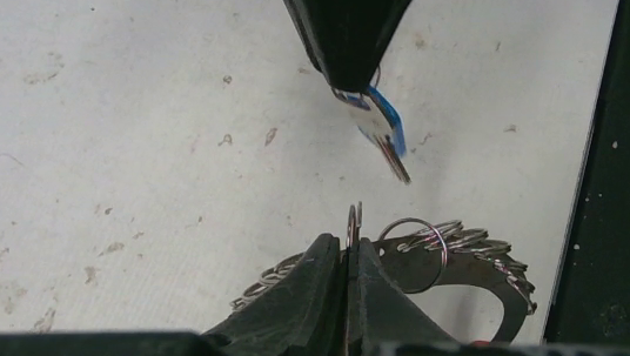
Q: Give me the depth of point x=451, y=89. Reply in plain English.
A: The z-distance from the camera to point x=451, y=89 is 26.6 cm.
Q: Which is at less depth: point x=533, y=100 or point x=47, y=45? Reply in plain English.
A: Weighing point x=533, y=100 against point x=47, y=45 for camera distance, the nearer is point x=533, y=100.
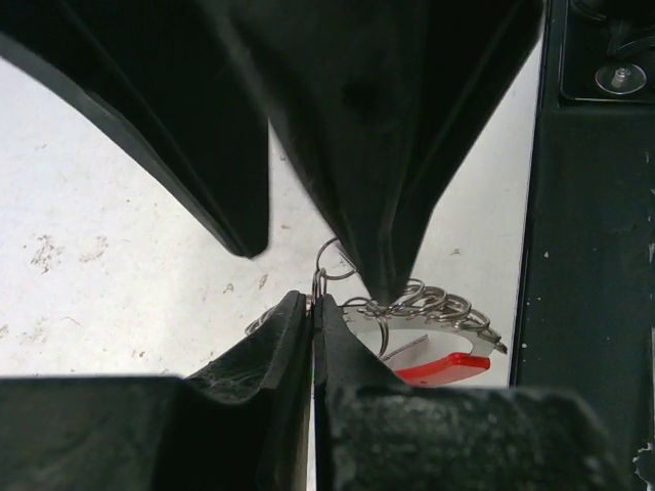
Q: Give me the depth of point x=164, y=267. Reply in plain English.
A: The z-distance from the camera to point x=164, y=267 is 31.7 cm.
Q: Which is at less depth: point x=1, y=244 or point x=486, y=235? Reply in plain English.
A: Weighing point x=1, y=244 against point x=486, y=235 for camera distance, the nearer is point x=486, y=235.
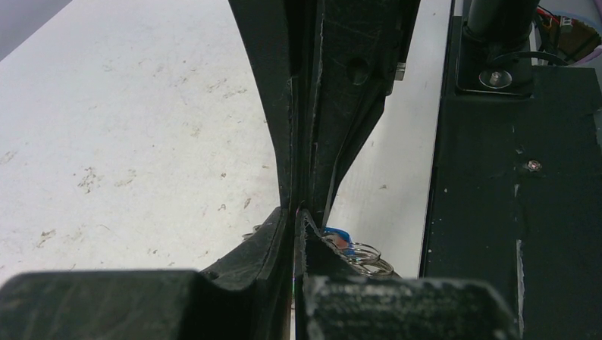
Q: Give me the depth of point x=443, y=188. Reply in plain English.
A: The z-distance from the camera to point x=443, y=188 is 27.8 cm.
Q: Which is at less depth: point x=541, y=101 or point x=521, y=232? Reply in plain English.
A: Weighing point x=541, y=101 against point x=521, y=232 for camera distance, the nearer is point x=521, y=232.
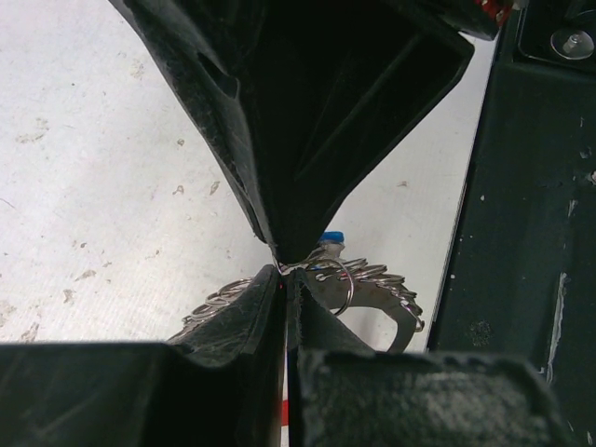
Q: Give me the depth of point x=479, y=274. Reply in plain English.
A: The z-distance from the camera to point x=479, y=274 is 24.2 cm.
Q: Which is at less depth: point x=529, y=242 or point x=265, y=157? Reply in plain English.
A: Weighing point x=529, y=242 against point x=265, y=157 for camera distance, the nearer is point x=265, y=157.
